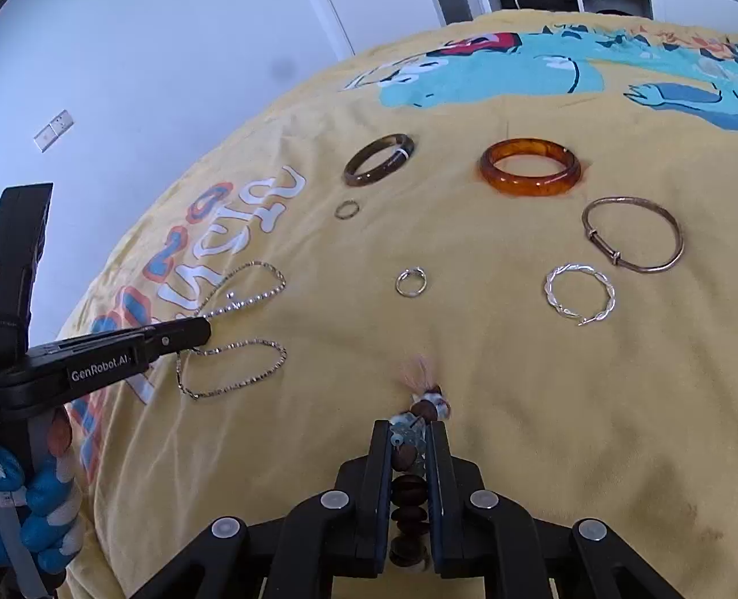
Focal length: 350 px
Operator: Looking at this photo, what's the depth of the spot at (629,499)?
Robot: 87 millimeters
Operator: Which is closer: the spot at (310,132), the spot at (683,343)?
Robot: the spot at (683,343)
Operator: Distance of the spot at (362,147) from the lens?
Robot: 358 millimeters
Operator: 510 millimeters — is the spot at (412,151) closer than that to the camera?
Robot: yep
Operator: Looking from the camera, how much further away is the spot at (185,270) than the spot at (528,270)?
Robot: 150 millimeters
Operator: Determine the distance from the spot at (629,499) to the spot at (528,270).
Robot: 127 millimeters
